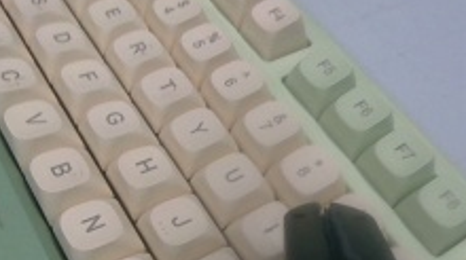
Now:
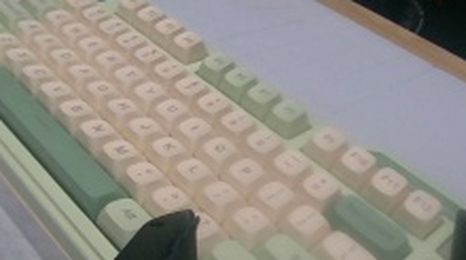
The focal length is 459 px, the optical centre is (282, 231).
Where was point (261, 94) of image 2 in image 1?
[400, 153]
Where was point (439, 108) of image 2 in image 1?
out of view
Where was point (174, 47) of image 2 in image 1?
[252, 26]
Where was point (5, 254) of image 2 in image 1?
out of view
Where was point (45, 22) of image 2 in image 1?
out of view
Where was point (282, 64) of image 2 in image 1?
[416, 36]
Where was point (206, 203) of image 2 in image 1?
out of view
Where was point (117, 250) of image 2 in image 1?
out of view
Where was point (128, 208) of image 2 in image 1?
out of view
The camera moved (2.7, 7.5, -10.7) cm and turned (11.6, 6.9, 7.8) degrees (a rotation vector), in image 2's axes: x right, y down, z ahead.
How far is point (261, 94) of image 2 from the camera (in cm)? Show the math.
Same point in image 1: (400, 153)
Lens distortion: small
Corrected for the turn = (400, 153) rotated by (-11.6, -6.9, -7.8) degrees = (336, 236)
Disparity in y = 236 - 94 = 142 px
Pixels from centre = 236 - 231 = 5 px
Depth = (focal length * move down - pixels from centre * move ahead) / disparity = (459 * 7.5 - 5 * (-10.7)) / 142 = (3442.5 - (-53.5)) / 142 = 3496 / 142 = 24.6 cm
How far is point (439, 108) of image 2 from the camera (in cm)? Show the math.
Same point in image 1: out of view, so can't triangulate
Depth by eye ~ 35.4 cm
